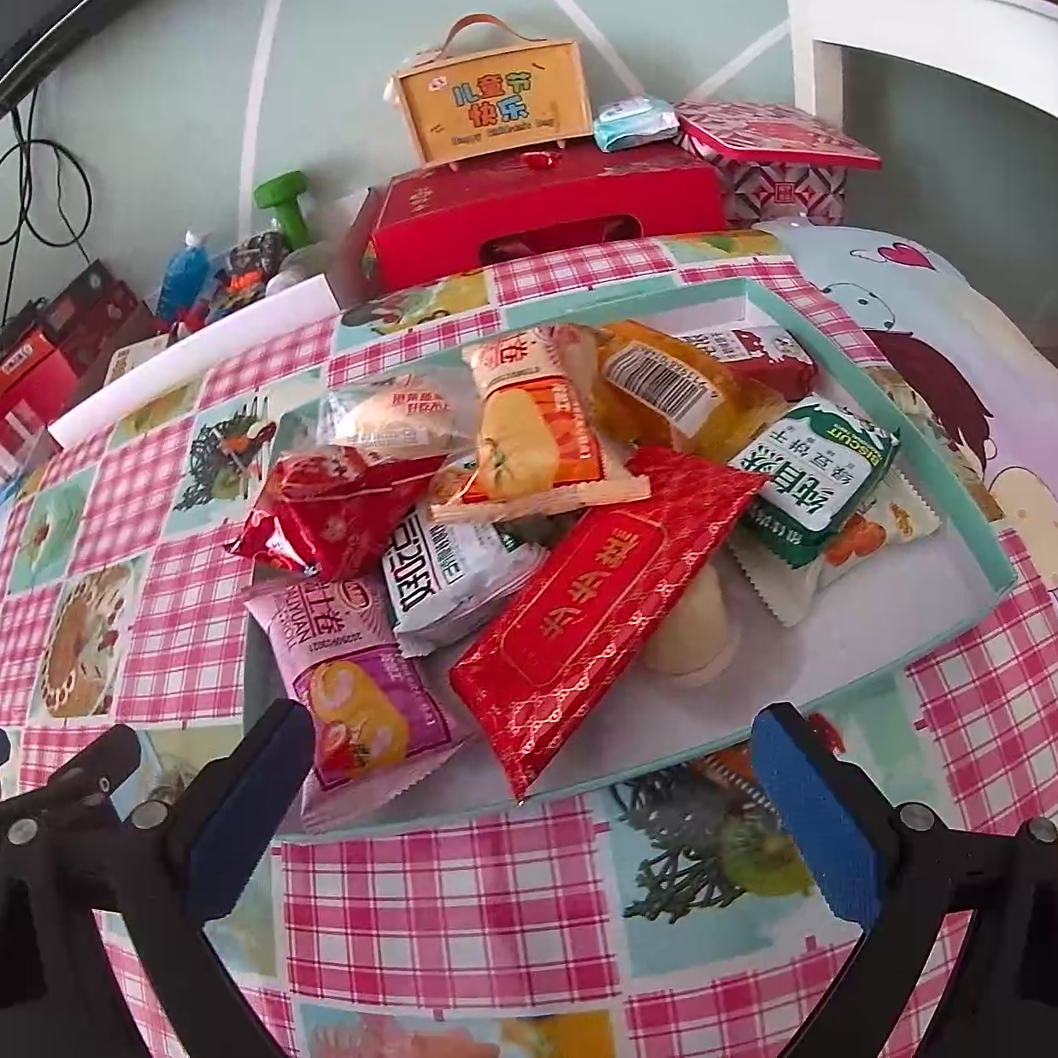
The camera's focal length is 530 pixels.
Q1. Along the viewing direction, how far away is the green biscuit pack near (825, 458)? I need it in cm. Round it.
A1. 16 centimeters

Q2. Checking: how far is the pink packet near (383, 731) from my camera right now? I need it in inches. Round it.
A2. 6 inches

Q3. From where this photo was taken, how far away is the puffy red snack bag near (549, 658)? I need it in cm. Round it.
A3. 15 centimeters

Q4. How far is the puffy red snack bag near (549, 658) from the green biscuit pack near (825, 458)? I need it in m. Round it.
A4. 0.11 meters

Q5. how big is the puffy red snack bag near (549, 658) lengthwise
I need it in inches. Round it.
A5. 4 inches

